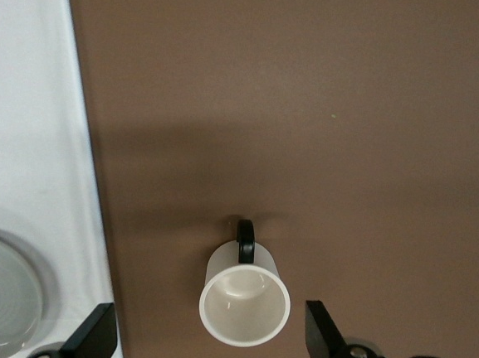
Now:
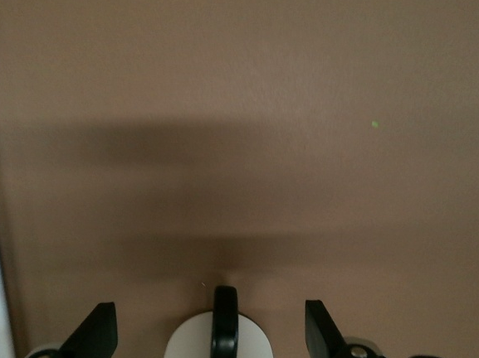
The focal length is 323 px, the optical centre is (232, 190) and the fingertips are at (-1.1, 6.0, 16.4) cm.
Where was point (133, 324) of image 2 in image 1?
[184, 251]
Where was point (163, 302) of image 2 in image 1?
[201, 237]
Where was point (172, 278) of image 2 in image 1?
[209, 219]
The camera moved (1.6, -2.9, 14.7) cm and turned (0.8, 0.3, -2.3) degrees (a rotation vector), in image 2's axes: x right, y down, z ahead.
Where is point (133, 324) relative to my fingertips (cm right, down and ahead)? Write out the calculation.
Same point in image 1: (184, 251)
Lens distortion: small
Without the rotation = (184, 251) rotated by (-0.8, -0.3, 2.3) degrees = (180, 254)
Parallax in y = 254 - 324 = -70 px
Pixels from centre = 254 - 190 = 64 px
Depth = (focal length · move down - pixels from centre · move ahead) / parallax = (323 · (-2.9) - 64 · 14.7) / (-70) = (-936.7 - 940.8) / (-70) = -1877.5 / (-70) = 26.8 cm
Right of the camera ≈ -8.3 cm
Down from the camera ≈ 11.3 cm
From the fingertips = (right, down, depth) - fingertips = (-8.3, 11.3, 26.8) - (-1.1, 6.0, 16.4) = (-7.2, 5.3, 10.4) cm
Would closing now pinch that exact spot? no
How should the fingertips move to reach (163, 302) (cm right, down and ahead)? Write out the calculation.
Same point in image 1: (201, 237)
Lens distortion: small
Without the rotation = (201, 237) rotated by (-0.8, -0.3, 2.3) degrees = (197, 240)
Parallax in y = 240 - 302 = -62 px
Pixels from centre = 240 - 190 = 50 px
Depth = (focal length · move down - pixels from centre · move ahead) / parallax = (323 · (-2.9) - 50 · 14.7) / (-62) = (-936.7 - 735) / (-62) = -1671.7 / (-62) = 27.0 cm
Right of the camera ≈ -5.8 cm
Down from the camera ≈ 9.5 cm
From the fingertips = (right, down, depth) - fingertips = (-5.8, 9.5, 27.0) - (-1.1, 6.0, 16.4) = (-4.7, 3.5, 10.6) cm
Would closing now pinch that exact spot? no
